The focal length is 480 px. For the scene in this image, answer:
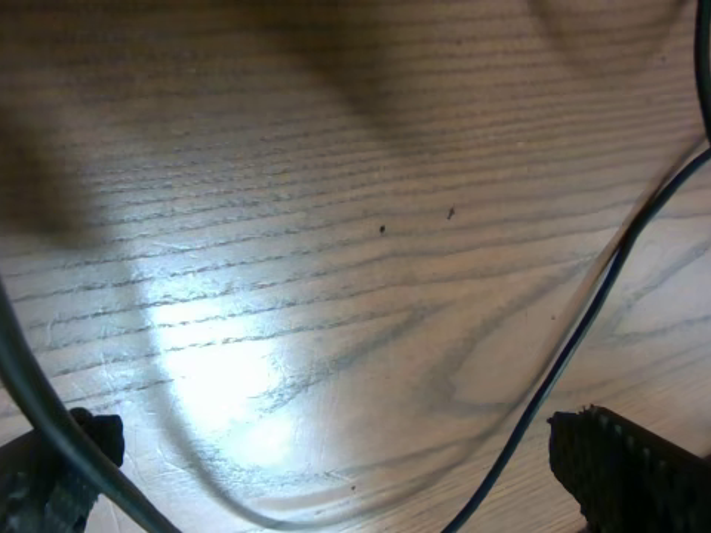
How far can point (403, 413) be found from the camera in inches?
7.83

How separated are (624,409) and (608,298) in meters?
0.085

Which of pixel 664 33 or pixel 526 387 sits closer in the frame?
pixel 664 33

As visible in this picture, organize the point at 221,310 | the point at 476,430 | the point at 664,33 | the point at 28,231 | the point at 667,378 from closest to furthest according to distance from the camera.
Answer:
the point at 28,231
the point at 221,310
the point at 664,33
the point at 476,430
the point at 667,378

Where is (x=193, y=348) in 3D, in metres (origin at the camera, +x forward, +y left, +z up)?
(0.148, 0.051, -0.026)

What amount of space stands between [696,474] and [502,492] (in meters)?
0.205

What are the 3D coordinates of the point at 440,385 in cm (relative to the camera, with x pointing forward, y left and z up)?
(20.1, -3.5, -5.0)

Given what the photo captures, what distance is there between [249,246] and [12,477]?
3.38 inches

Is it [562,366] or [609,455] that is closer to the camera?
[609,455]

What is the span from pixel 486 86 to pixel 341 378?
0.369 ft

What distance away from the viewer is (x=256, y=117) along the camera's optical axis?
0.130 m

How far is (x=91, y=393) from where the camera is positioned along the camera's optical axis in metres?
0.139

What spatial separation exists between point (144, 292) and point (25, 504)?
0.231ft

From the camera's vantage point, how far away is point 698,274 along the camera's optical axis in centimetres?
25.2

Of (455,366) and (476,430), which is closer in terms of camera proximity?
(455,366)

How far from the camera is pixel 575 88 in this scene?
0.173 meters

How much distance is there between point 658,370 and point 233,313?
0.801 ft

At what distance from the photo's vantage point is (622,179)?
0.660ft

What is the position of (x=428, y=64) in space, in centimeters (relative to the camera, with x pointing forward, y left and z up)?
(14.6, -2.2, 6.1)

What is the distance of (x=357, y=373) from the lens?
0.180m

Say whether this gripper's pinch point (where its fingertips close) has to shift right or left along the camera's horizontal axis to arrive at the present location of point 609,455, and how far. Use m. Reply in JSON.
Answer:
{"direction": "right", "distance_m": 0.048}

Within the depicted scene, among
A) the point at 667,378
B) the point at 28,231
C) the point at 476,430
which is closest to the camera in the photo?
the point at 28,231

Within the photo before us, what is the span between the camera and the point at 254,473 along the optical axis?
0.177 meters

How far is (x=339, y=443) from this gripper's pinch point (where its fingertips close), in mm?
102

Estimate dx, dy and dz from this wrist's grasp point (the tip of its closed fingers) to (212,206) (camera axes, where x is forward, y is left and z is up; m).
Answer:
(0.039, 0.037, 0.051)

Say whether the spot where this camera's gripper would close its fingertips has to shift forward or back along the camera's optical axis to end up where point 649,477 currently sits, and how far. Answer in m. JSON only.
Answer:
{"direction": "back", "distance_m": 0.021}

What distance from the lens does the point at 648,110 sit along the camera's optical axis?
7.57 inches
